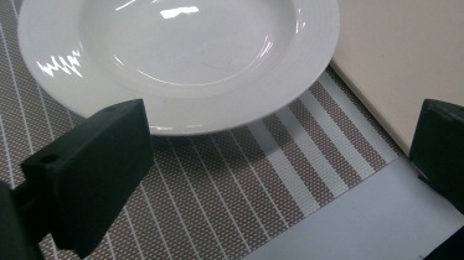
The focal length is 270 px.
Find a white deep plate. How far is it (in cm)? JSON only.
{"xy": [214, 50], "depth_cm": 20.6}
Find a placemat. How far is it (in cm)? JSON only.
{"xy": [238, 181], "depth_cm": 16.5}
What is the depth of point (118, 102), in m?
0.15
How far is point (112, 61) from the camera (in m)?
0.19
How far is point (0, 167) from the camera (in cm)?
15.5
